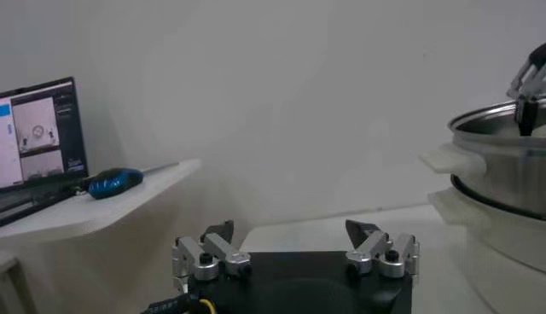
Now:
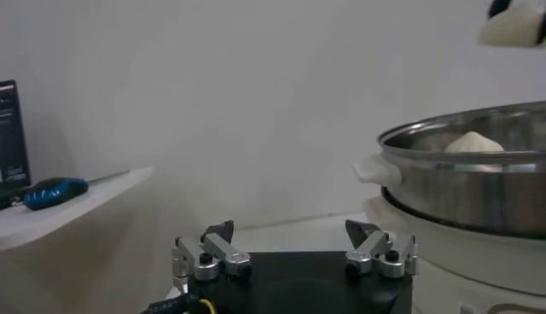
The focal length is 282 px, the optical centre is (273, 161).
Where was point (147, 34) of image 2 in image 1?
[192, 26]
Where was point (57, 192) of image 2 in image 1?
[117, 182]
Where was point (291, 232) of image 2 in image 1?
[338, 226]
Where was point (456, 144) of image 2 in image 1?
[543, 129]
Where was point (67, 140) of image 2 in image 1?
[118, 133]
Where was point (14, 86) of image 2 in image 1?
[72, 82]
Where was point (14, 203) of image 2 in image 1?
[77, 192]
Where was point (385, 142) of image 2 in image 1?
[458, 128]
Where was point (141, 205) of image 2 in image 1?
[186, 196]
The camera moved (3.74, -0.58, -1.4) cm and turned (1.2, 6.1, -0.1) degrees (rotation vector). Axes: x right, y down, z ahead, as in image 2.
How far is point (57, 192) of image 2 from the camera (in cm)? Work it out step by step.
Match in image 1: (117, 182)
Lens distortion: small
With the camera's turn undone = (117, 182) rotated by (-1.2, -6.1, 0.1) degrees = (75, 189)
Parallax in x = 75 − 57 = 18 px
Pixels from centre = 75 − 273 = -198 px
Depth = (focal length × move right − pixels from centre × move ahead) / parallax = (282 × 3.74 − (-198) × (-1.4)) / 18 = (1054.68 − 277.2) / 18 = 777.48 / 18 = 43.2 cm
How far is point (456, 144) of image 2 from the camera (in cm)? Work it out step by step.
Match in image 1: (543, 129)
Lens distortion: small
With the camera's turn undone = (543, 129) rotated by (-1.2, -6.1, 0.1) degrees = (490, 138)
Parallax in x = 490 − 456 = 34 px
Pixels from centre = 490 − 273 = 217 px
Depth = (focal length × move right − pixels from centre × move ahead) / parallax = (282 × 3.74 − 217 × (-1.4)) / 34 = (1054.68 − (-303.8)) / 34 = 1358.48 / 34 = 40.0 cm
